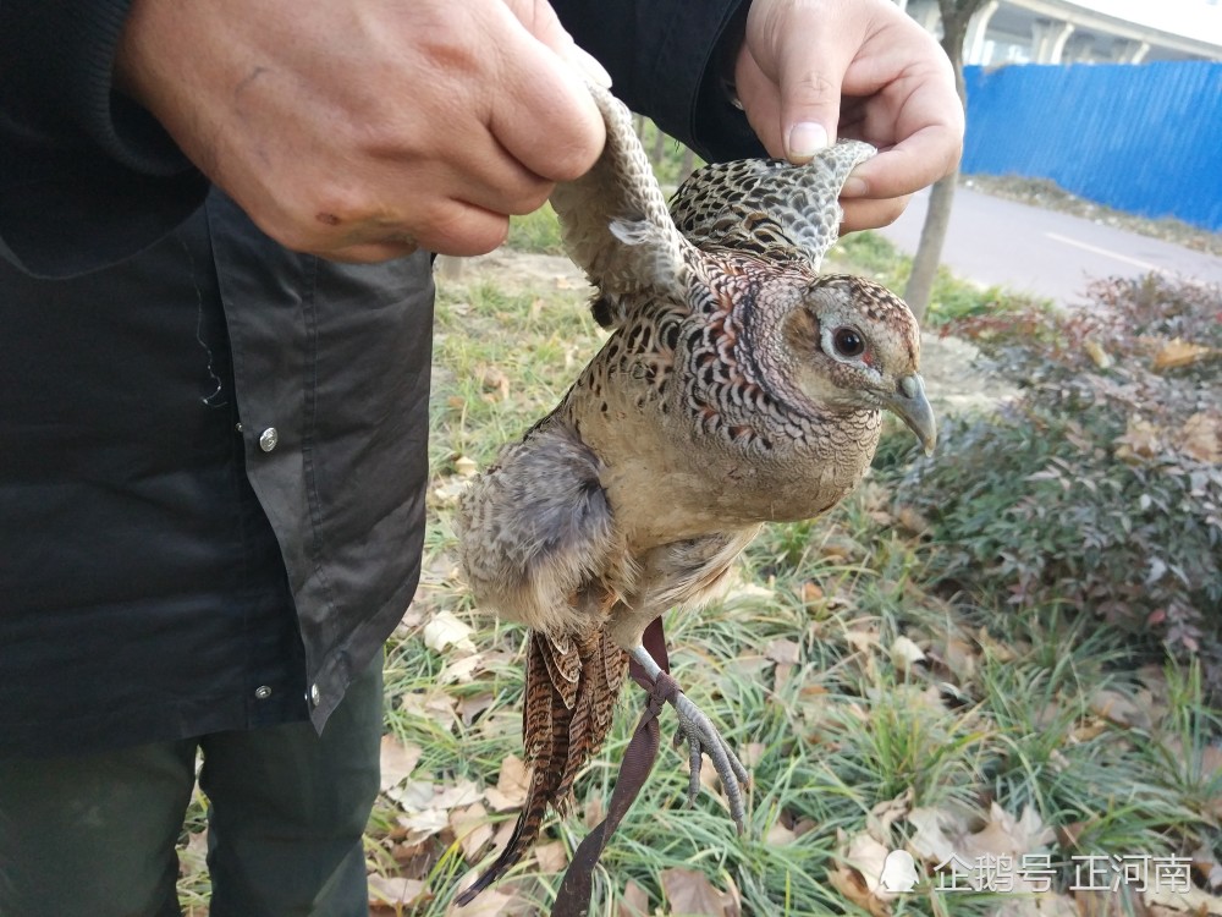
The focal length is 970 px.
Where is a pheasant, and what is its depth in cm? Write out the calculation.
Pixel: (681, 429)
Edge pixels: (467, 900), (846, 142)
Span in the image = sqrt((846 - 467)^2 + (900 - 142)^2) = 847 px
Physical span ≈ 41.0 cm
Distance from the camera = focal length * physical span / span in the image = 970 * 41.0 / 847 = 47.0 cm
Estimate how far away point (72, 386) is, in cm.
43.8
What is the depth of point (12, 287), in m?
0.417
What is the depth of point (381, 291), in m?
0.523
